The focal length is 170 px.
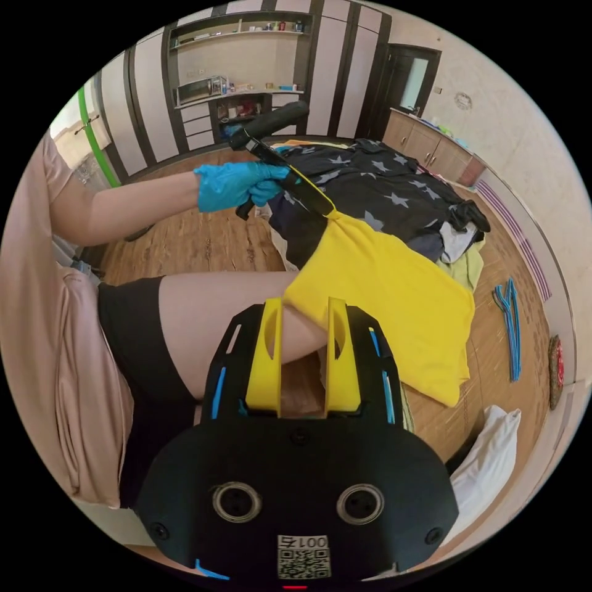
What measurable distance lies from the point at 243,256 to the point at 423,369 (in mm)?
982

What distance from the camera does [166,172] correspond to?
1.53 metres

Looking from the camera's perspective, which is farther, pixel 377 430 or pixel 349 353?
pixel 349 353

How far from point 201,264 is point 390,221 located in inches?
39.22

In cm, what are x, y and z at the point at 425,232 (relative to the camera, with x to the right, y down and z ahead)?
(32.2, -17.4, 34.7)

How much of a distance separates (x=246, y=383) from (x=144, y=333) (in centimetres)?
18.4

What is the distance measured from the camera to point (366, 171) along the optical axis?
37.3 cm

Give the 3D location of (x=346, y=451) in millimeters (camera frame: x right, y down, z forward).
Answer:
(15, 46, 39)

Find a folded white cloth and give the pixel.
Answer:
(487, 468)

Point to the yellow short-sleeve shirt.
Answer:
(394,296)

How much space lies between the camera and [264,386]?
0.07 m

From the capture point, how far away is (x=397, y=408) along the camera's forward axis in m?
0.05

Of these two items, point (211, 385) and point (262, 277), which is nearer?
point (211, 385)

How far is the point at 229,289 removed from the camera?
201 millimetres

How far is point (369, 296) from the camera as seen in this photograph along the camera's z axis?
0.23 metres

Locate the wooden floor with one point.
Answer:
[203, 243]

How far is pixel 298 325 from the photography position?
0.20m

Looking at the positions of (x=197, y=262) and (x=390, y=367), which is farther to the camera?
(x=197, y=262)

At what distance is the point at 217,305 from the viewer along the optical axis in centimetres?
19.0

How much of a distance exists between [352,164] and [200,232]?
1.05 metres
